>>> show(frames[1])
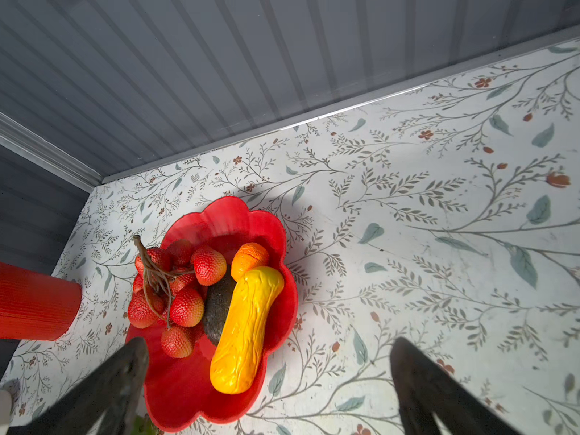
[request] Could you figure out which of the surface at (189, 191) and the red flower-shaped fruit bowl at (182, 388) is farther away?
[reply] The surface at (189, 191)
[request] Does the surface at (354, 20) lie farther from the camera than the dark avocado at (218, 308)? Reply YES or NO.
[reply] YES
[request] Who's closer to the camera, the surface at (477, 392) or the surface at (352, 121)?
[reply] The surface at (477, 392)
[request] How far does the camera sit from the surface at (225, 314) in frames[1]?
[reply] Roughly 273 mm
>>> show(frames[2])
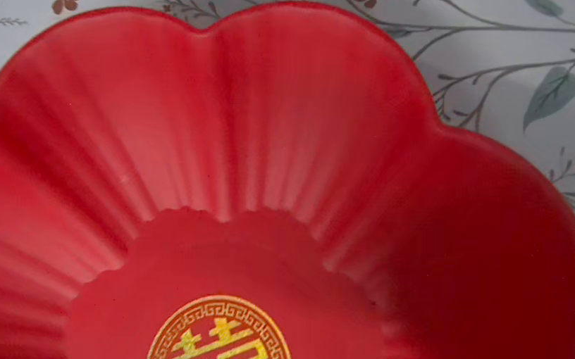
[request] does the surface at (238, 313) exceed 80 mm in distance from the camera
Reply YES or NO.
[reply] YES
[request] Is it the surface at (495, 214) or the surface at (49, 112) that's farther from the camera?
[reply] The surface at (49, 112)
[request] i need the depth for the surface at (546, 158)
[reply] Roughly 195 mm
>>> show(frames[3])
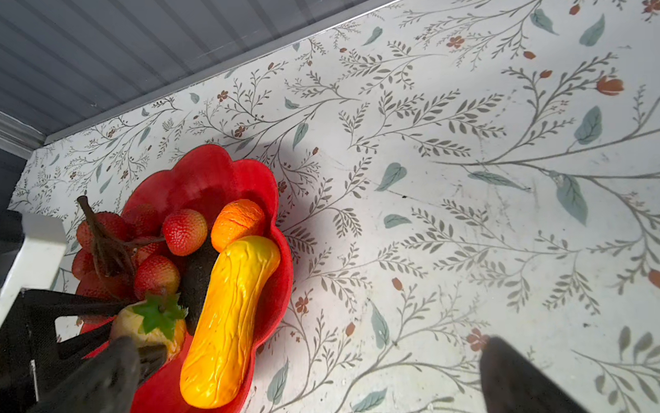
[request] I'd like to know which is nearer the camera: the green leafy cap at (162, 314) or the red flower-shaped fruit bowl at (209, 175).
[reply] The green leafy cap
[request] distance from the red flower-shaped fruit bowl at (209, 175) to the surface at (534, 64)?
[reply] Roughly 325 mm
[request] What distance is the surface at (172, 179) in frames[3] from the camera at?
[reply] Roughly 373 mm
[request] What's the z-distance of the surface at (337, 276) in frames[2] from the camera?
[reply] Roughly 189 mm
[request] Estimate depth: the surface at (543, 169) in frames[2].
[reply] Roughly 194 mm
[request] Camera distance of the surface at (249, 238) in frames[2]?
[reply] Roughly 197 mm
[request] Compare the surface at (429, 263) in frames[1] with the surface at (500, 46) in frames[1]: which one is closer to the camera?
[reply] The surface at (429, 263) in frames[1]
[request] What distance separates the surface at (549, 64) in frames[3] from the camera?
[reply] Roughly 285 mm
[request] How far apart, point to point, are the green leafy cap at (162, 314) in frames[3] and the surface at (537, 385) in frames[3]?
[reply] Roughly 255 mm
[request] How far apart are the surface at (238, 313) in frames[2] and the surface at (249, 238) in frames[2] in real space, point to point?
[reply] Roughly 29 mm
